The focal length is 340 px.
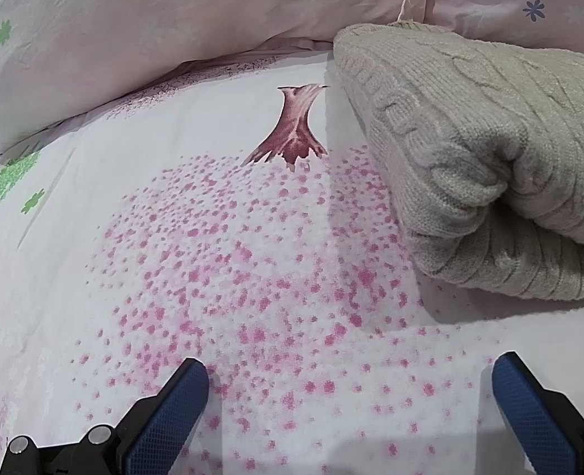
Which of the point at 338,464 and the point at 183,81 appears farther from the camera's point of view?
the point at 183,81

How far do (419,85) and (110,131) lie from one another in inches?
10.01

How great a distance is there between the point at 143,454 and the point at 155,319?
0.068 metres

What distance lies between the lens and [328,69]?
9.84 inches

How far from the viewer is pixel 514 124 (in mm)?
65

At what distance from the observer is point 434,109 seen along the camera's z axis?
7.8 cm

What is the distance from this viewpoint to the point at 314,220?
0.150 meters

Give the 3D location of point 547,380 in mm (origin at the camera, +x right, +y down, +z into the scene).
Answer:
(88, 49, 87)

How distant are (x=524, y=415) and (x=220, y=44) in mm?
329

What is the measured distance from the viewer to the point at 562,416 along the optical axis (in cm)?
5.5

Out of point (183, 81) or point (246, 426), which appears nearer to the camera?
point (246, 426)

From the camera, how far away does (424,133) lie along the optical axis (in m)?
0.078

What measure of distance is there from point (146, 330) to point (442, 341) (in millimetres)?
114

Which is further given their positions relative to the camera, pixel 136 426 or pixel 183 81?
pixel 183 81

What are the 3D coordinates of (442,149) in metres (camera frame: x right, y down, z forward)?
(0.034, -0.021, 0.072)

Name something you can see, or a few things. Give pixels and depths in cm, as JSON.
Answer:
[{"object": "sheet", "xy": [186, 262], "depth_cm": 14.6}]

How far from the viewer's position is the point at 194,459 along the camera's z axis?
0.093m

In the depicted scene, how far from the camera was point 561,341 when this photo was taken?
9.4 centimetres
